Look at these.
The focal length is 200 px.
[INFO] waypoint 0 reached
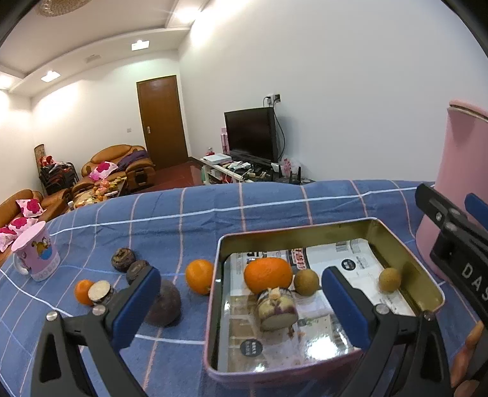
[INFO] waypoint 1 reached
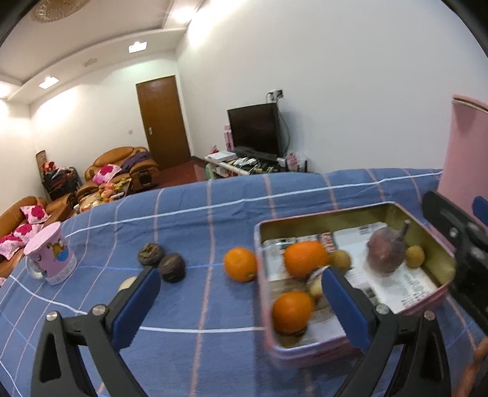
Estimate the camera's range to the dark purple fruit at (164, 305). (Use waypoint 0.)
Approximately 14.2 cm.
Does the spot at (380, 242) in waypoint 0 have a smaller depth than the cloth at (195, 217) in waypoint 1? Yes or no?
Yes.
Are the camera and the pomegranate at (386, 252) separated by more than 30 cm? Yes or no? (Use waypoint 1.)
No.
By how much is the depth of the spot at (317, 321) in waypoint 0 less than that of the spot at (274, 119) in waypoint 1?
127.5 cm.
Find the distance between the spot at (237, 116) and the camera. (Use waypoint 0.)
Approximately 176.6 cm.
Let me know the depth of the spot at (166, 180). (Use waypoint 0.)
Approximately 328.8 cm.
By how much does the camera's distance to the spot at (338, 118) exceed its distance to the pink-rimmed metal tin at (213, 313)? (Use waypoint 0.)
Approximately 91.3 cm.
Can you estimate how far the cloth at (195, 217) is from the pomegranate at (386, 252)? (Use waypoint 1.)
Approximately 25.0 cm.
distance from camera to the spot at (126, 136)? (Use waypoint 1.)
Approximately 341.4 cm.
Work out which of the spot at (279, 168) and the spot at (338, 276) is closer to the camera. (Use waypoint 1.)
The spot at (338, 276).
